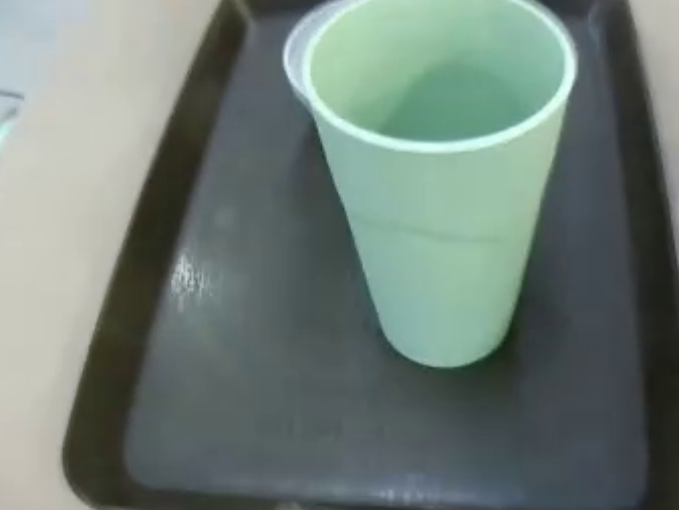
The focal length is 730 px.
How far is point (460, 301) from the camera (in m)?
0.285
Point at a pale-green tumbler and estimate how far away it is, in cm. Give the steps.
Position in the image: (436, 81)
Endpoints: (322, 140), (540, 197)
Size in the image = √((540 − 322)² + (197 − 140)²) = 225 px
True size ≈ 7.6 cm
Depth = focal length × true size ÷ size in the image = 730 × 7.6 ÷ 225 = 24.7 cm
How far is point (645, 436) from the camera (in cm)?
31.9
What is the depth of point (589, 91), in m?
0.423
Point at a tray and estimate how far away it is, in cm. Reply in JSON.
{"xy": [246, 394], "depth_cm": 34.4}
